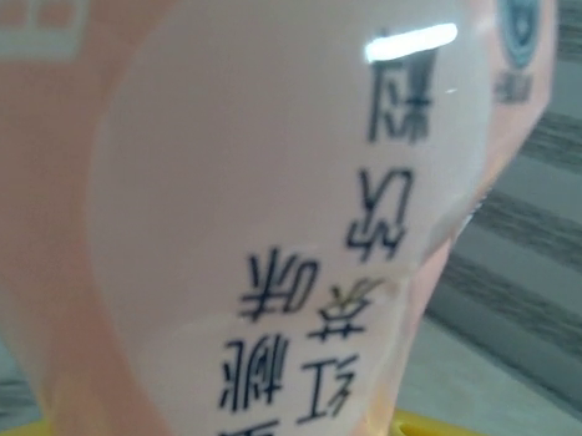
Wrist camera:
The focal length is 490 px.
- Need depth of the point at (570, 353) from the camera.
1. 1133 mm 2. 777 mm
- 2. 777 mm
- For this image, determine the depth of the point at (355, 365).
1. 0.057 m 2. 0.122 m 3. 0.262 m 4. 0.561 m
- 1. 0.057 m
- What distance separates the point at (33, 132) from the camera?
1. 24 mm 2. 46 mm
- 2. 46 mm
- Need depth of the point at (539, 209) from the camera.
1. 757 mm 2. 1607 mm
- 1. 757 mm
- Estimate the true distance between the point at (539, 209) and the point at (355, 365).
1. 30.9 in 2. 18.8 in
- 1. 30.9 in
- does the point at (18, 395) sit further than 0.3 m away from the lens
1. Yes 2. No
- 1. Yes
